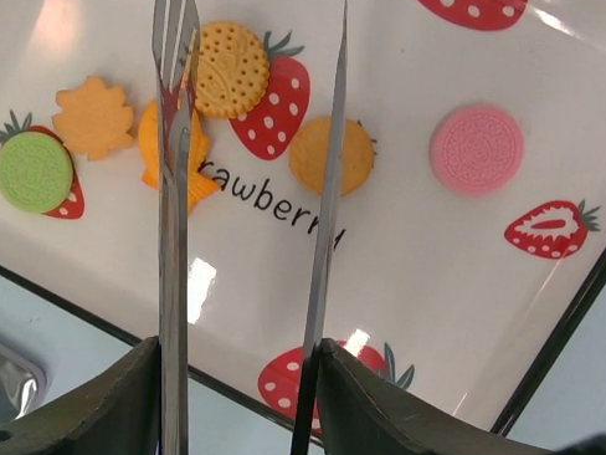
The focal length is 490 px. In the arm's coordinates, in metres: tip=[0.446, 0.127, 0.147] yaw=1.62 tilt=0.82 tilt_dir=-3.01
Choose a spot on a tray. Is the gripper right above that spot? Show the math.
Tray: at (445, 307)
Spot straight below the gripper: (263, 306)
Offset right in the image ~ 0.098 m
Offset up in the image ~ 0.000 m
Image right, in the arm's axes = (cos(yaw), sin(yaw)) = (cos(1.62), sin(1.62)) = (-0.049, 0.999)
Image up, in the arm's axes = (-sin(yaw), cos(yaw)) = (-0.999, -0.049)
Move = offset right * image right + offset up * image up = 0.098 * (-0.049, 0.999) + 0.000 * (-0.999, -0.049) = (-0.005, 0.098) m
Goal = tip + move = (0.446, 0.127) + (-0.005, 0.098) = (0.441, 0.225) m
Length of the move = sqrt((-0.005)**2 + 0.098**2) = 0.098 m
Lined up (within 0.02 m)? 0.098 >= 0.02, so no
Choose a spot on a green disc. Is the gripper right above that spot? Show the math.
Green disc: at (34, 170)
Spot straight below the gripper: (263, 306)
Offset right in the image ~ -0.126 m
Offset up in the image ~ 0.077 m
Image right, in the arm's axes = (cos(yaw), sin(yaw)) = (cos(1.62), sin(1.62)) = (-0.049, 0.999)
Image up, in the arm's axes = (-sin(yaw), cos(yaw)) = (-0.999, -0.049)
Move = offset right * image right + offset up * image up = -0.126 * (-0.049, 0.999) + 0.077 * (-0.999, -0.049) = (-0.071, -0.130) m
Goal = tip + move = (0.446, 0.127) + (-0.071, -0.130) = (0.375, -0.003) m
Length of the move = sqrt((-0.071)**2 + (-0.130)**2) = 0.148 m
Lined up (within 0.02 m)? 0.148 >= 0.02, so no
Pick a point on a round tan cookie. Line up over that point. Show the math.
Round tan cookie: at (232, 56)
Spot straight below the gripper: (263, 306)
Offset right in the image ~ -0.014 m
Offset up in the image ~ 0.131 m
Image right, in the arm's axes = (cos(yaw), sin(yaw)) = (cos(1.62), sin(1.62)) = (-0.049, 0.999)
Image up, in the arm's axes = (-sin(yaw), cos(yaw)) = (-0.999, -0.049)
Move = offset right * image right + offset up * image up = -0.014 * (-0.049, 0.999) + 0.131 * (-0.999, -0.049) = (-0.130, -0.020) m
Goal = tip + move = (0.446, 0.127) + (-0.130, -0.020) = (0.316, 0.107) m
Length of the move = sqrt((-0.130)**2 + (-0.020)**2) = 0.132 m
Lined up already (within 0.02 m)? 0.132 >= 0.02, so no
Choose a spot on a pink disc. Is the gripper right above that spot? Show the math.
Pink disc: at (478, 143)
Spot straight below the gripper: (263, 306)
Offset right in the image ~ 0.111 m
Offset up in the image ~ 0.086 m
Image right, in the arm's axes = (cos(yaw), sin(yaw)) = (cos(1.62), sin(1.62)) = (-0.049, 0.999)
Image up, in the arm's axes = (-sin(yaw), cos(yaw)) = (-0.999, -0.049)
Move = offset right * image right + offset up * image up = 0.111 * (-0.049, 0.999) + 0.086 * (-0.999, -0.049) = (-0.091, 0.107) m
Goal = tip + move = (0.446, 0.127) + (-0.091, 0.107) = (0.355, 0.234) m
Length of the move = sqrt((-0.091)**2 + 0.107**2) = 0.140 m
Lined up (within 0.02 m)? 0.140 >= 0.02, so no
